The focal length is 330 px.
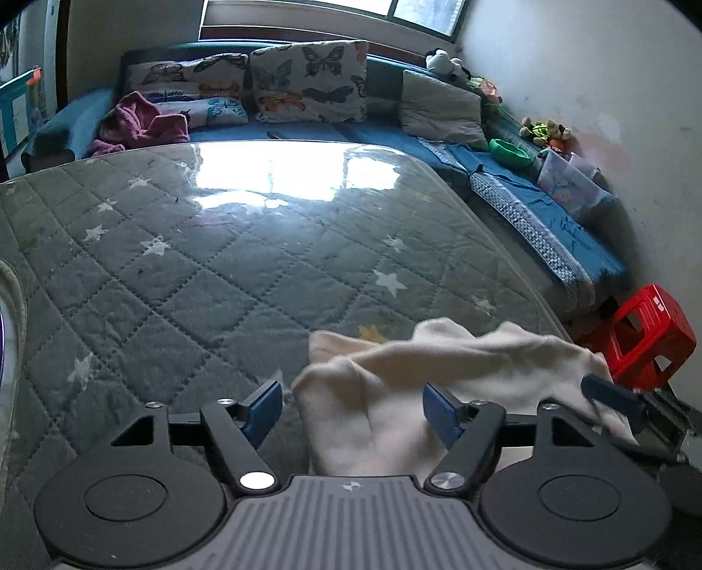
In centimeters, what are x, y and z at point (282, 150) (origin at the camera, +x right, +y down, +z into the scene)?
(-8.8, -19.9, 36.9)

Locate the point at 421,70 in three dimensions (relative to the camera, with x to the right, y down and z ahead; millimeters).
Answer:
(409, -1391, 1489)

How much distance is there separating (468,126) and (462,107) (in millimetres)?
124

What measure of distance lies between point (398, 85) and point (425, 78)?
6.58 inches

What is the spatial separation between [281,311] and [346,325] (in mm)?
44

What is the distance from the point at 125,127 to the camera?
2.617 ft

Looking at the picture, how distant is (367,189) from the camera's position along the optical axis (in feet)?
1.14

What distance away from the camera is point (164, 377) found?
0.525 ft

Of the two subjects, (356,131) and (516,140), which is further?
(516,140)

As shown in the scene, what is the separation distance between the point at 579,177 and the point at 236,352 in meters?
1.71

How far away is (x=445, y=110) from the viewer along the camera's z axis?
5.046 feet

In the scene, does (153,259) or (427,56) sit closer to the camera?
(153,259)

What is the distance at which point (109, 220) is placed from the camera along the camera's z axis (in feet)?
0.73

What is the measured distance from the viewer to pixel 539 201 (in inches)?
51.56

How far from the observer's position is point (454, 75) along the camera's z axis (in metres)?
1.53

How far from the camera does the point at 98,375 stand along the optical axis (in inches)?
5.73

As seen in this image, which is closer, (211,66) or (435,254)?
(435,254)

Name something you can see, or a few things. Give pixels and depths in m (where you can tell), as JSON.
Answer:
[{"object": "table", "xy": [219, 262], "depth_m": 0.225}, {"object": "red stool", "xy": [649, 337]}, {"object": "cream garment", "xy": [395, 394], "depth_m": 0.153}]
